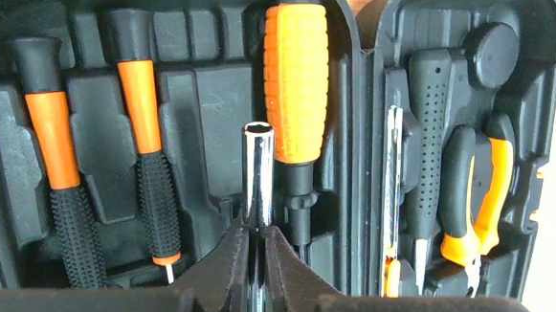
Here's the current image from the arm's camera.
(1) Imagine showing someone this image flipped left-to-right; which object would they see farther right, the orange ribbed handle at [296, 57] or the thick orange handle at [49, 111]?
Solution: the thick orange handle
(2) Reading the objects left to right like words in a sentence, does the thick orange handle at [49, 111] come after or before the orange ribbed handle at [296, 57]?
Solution: before
